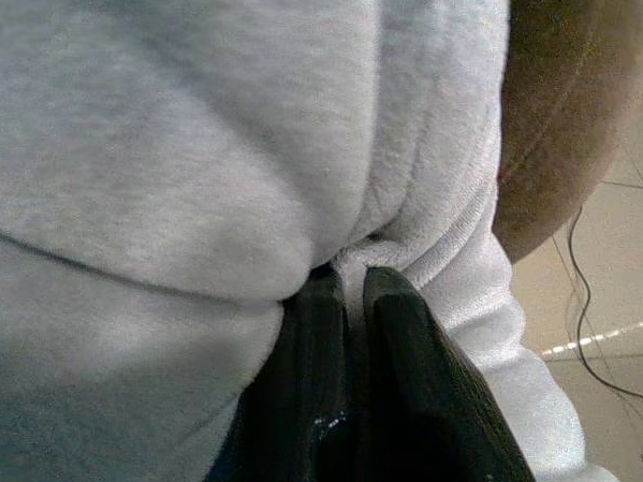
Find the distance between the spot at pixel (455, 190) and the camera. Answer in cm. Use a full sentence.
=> The spot at pixel (455, 190) lies at roughly 8.4 centimeters from the camera.
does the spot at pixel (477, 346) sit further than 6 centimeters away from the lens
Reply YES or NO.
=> YES.
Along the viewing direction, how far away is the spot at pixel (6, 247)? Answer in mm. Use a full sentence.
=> The depth of the spot at pixel (6, 247) is 58 millimeters.
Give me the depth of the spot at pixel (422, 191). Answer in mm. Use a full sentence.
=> Seen from the camera, the spot at pixel (422, 191) lies at a depth of 79 millimeters.
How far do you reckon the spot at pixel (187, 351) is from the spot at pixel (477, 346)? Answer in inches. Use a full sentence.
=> The spot at pixel (477, 346) lies at a distance from the spot at pixel (187, 351) of about 3.4 inches.
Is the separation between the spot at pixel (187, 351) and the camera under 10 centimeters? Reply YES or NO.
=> YES.
